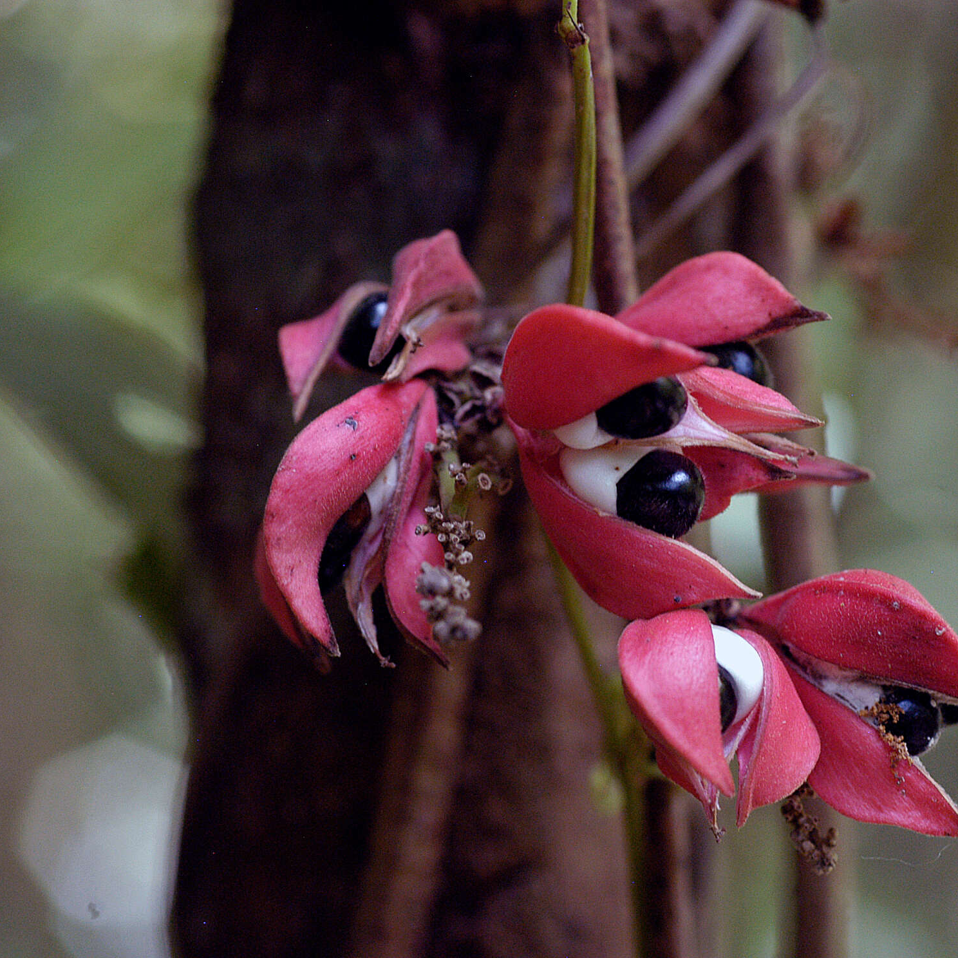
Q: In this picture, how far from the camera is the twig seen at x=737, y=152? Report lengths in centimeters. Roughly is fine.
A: About 19 centimeters.
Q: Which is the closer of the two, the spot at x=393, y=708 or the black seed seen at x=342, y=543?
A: The black seed seen at x=342, y=543.
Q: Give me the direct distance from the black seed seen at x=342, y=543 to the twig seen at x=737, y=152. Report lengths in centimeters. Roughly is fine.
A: About 9 centimeters.
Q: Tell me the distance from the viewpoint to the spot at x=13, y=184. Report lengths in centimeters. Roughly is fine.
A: About 26 centimeters.
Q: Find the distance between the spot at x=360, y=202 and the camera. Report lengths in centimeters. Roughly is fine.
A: About 18 centimeters.
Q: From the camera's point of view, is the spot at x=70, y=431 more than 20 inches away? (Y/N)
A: N.
